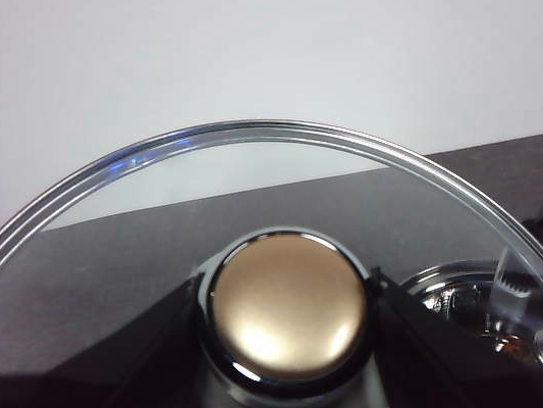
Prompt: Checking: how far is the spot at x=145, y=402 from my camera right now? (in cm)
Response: Around 8.7 cm.

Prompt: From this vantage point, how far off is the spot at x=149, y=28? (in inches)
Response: I'd say 27.8 in.

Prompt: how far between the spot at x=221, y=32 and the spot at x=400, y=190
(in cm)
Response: Close to 40.3 cm.

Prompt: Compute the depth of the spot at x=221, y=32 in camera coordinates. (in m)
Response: Roughly 0.722 m.

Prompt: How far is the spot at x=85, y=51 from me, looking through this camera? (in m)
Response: Its depth is about 0.716 m.

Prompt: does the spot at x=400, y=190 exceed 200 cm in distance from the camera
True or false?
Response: false

